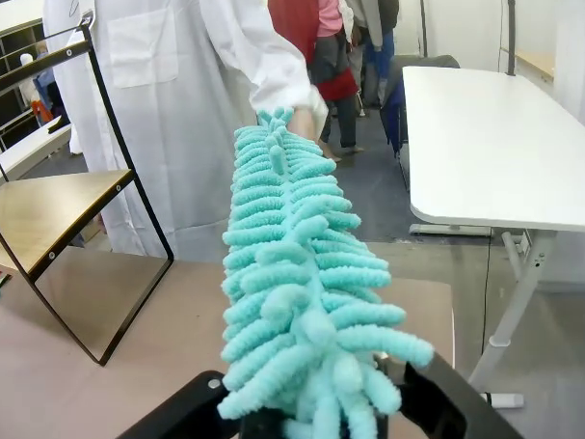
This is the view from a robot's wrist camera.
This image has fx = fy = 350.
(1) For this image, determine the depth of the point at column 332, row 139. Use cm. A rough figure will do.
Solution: 276cm
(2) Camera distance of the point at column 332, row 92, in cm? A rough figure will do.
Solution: 220cm
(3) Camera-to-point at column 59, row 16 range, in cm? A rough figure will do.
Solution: 48cm
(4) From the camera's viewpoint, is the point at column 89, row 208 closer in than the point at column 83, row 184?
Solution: yep
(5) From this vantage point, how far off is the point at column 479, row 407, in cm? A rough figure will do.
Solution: 7cm
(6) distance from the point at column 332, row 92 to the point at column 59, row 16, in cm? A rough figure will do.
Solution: 192cm
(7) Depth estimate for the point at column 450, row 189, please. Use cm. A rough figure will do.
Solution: 56cm
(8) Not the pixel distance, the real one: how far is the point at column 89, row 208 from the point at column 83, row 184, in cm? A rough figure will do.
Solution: 9cm
